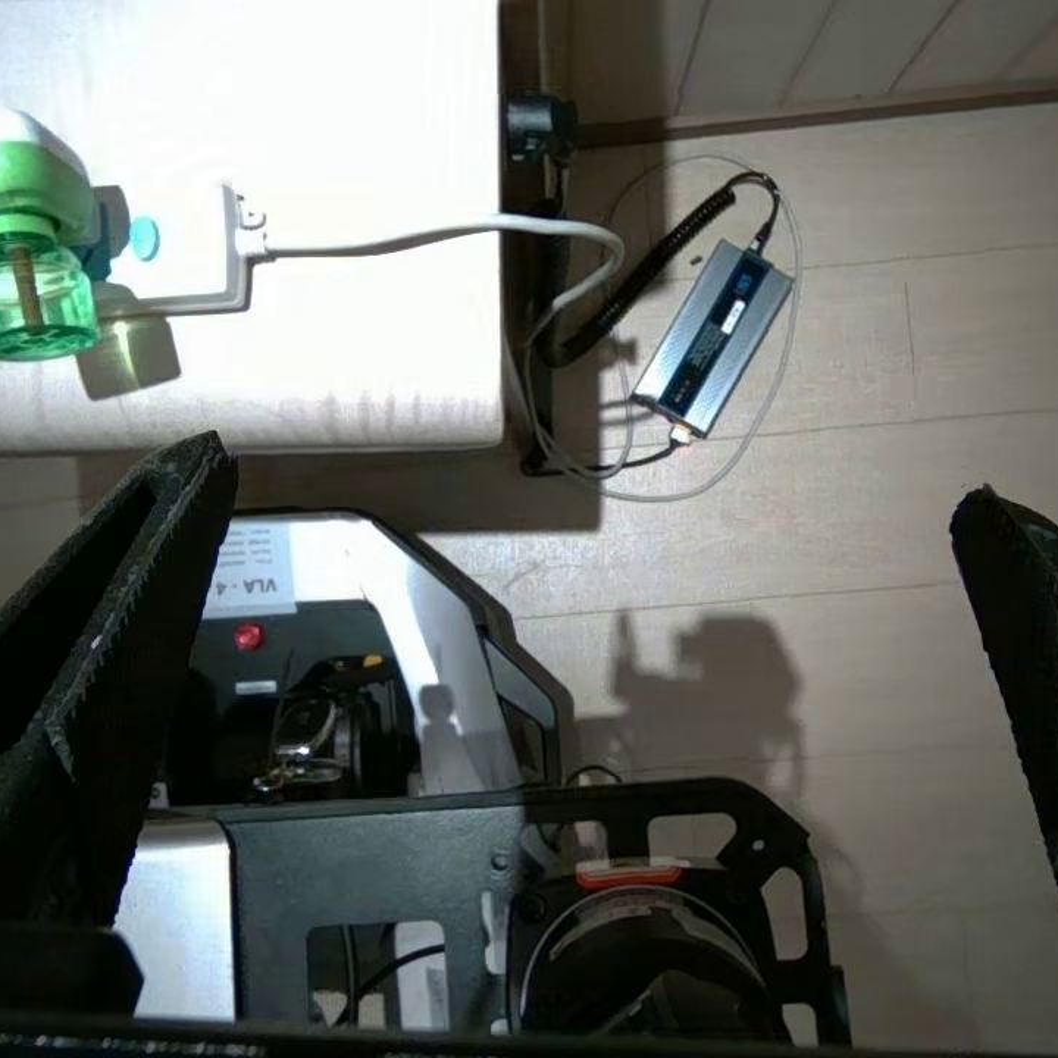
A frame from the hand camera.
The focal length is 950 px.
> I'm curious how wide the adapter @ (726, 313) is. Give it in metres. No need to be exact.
Probably around 0.10 meters.
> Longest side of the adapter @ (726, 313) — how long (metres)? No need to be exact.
0.21 meters or so.
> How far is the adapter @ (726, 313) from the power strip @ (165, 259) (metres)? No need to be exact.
I'd say 0.81 meters.
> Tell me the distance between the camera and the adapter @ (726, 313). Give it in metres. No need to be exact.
1.10 meters.
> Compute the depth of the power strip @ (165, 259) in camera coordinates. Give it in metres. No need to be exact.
Approximately 0.40 meters.
